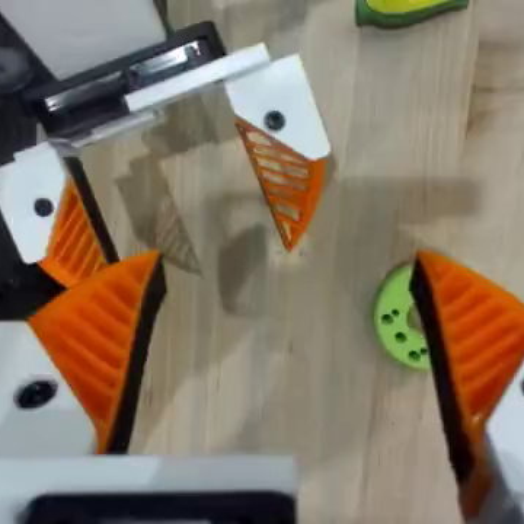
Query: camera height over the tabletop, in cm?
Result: 44.8
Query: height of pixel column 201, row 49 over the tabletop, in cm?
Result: 18.7
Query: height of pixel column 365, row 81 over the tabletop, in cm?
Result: 0.0
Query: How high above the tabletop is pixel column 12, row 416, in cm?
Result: 37.2
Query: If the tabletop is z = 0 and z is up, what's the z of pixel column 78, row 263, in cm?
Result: 17.5
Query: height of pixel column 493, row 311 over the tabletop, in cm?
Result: 32.8
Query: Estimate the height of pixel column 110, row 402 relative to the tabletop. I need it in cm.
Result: 36.3
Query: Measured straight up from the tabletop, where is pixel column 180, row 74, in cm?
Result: 18.7
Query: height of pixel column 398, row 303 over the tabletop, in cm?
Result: 2.0
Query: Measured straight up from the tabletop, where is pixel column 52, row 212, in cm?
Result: 17.9
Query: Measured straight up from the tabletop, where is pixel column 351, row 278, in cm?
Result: 0.0
